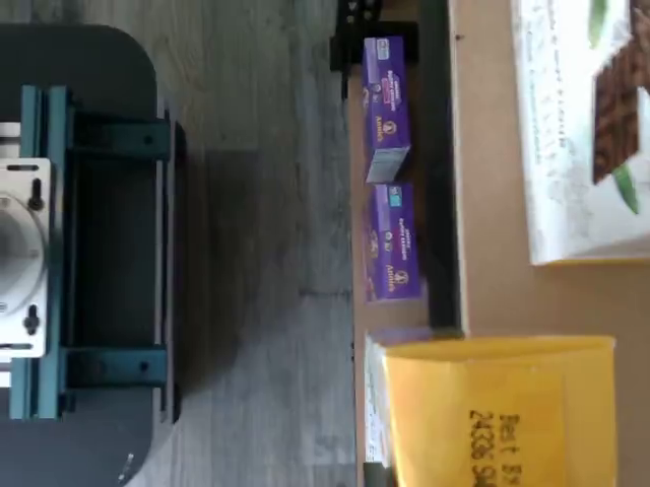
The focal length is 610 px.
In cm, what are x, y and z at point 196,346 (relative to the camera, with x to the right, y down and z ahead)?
(-21.8, 14.6, 97.4)

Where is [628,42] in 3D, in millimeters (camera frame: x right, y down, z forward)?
(85, -62, 179)

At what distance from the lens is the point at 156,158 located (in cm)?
65.3

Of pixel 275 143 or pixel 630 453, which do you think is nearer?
pixel 630 453

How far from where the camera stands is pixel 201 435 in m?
0.957

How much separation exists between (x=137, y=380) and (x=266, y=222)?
43.5cm

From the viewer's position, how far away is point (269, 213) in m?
1.006

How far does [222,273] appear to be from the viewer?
0.991 metres

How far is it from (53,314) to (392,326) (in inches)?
19.25

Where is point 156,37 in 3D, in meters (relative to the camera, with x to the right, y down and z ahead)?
(-0.297, -0.366, 1.036)

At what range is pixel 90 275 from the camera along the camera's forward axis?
66.0cm

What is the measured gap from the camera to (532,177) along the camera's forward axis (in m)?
0.264

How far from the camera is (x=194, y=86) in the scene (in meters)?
1.027

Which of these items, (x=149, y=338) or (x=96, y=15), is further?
(x=96, y=15)

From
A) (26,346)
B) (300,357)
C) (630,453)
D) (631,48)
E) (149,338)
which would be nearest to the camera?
(631,48)

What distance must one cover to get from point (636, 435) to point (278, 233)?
0.779 m

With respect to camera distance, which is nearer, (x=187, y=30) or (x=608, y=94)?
(x=608, y=94)

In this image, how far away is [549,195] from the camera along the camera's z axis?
244 mm

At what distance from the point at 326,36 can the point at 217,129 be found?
246 mm

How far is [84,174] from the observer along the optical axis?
0.666 meters

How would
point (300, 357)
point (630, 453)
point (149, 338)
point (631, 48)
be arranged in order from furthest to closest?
1. point (300, 357)
2. point (149, 338)
3. point (630, 453)
4. point (631, 48)

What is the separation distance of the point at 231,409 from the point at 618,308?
78.2cm

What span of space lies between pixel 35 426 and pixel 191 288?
1.249 feet
